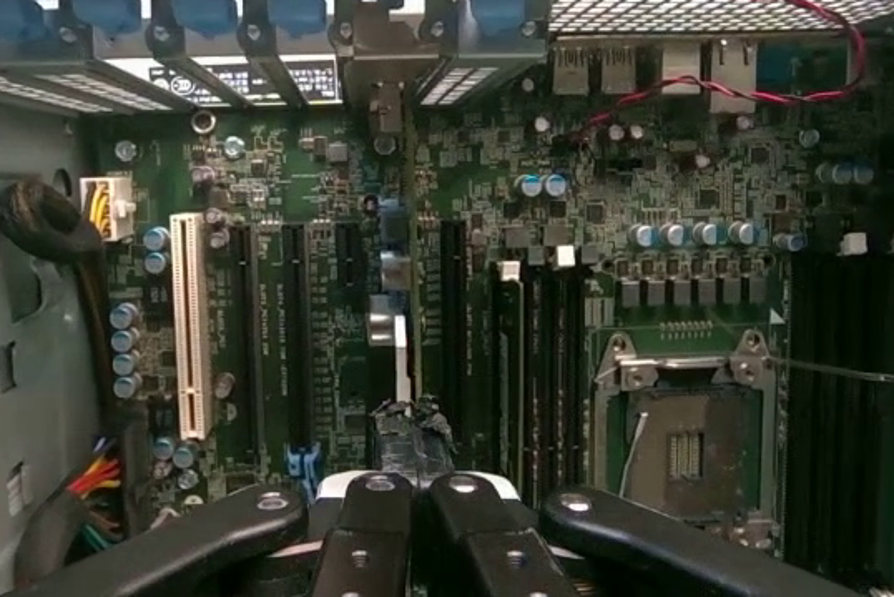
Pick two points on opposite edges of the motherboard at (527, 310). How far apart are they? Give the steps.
Real size ~ 27.2 cm
Endpoints: (112, 323), (792, 303)
Apparent size = sqrt((792 - 112)**2 + (323 - 303)**2) = 680 px
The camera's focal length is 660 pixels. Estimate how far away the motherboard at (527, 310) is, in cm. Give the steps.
Depth = focal length * real size / apparent size = 660 * 27.2 / 680 = 26.4 cm
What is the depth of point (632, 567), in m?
0.09
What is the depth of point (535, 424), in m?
0.26
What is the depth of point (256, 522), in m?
0.09
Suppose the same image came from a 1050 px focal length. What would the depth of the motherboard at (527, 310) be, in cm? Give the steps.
Depth = focal length * real size / apparent size = 1050 * 27.2 / 680 = 42.0 cm
